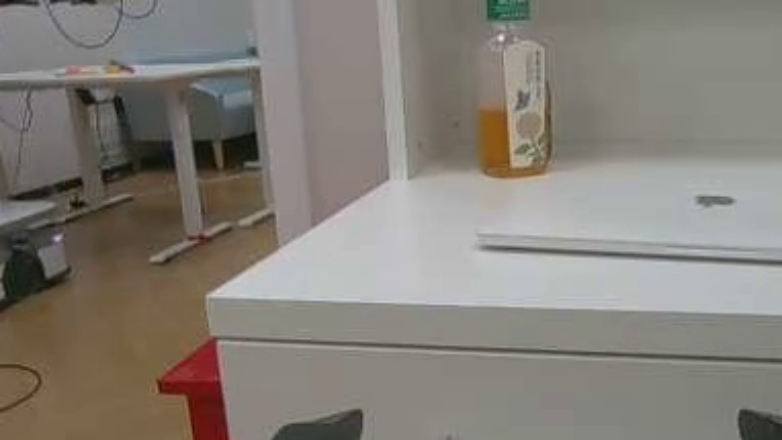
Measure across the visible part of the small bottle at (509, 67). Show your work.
True size ≈ 5.9 cm
Edges: (477, 68), (545, 66)
Apparent size = sqrt((545 - 477)^2 + (68 - 66)^2) = 68 px
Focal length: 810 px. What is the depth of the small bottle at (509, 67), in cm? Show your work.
Distance = focal length * true size / apparent size = 810 * 5.9 / 68 = 70.3 cm
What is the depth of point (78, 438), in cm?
169.6
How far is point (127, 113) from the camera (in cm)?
465.7
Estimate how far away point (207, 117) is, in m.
4.603
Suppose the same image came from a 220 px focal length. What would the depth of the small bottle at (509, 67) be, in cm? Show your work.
Distance = focal length * true size / apparent size = 220 * 5.9 / 68 = 19.1 cm
